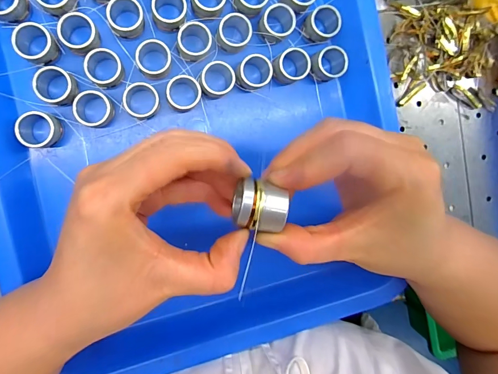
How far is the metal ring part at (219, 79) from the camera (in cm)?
25.0
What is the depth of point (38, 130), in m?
0.220
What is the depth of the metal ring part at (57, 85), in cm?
23.3
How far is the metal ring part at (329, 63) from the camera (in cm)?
26.5
